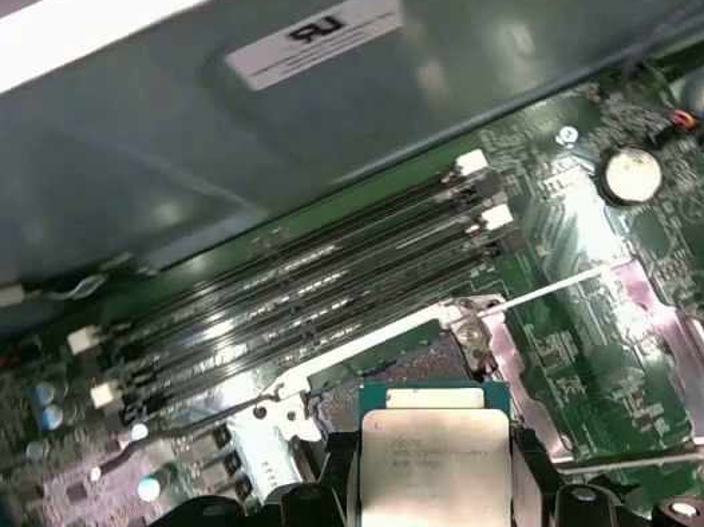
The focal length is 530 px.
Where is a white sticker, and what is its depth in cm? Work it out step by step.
Pixel: (363, 18)
Opposite edges: (238, 74), (400, 1)
Size in pixels = √((400 − 238)² + (74 − 1)²) = 178 px
True size ≈ 3.0 cm
Depth = focal length × true size ÷ size in pixels = 530 × 3.0 ÷ 178 = 8.9 cm
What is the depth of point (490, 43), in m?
0.13
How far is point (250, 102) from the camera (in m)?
0.10
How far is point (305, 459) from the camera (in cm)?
19.1
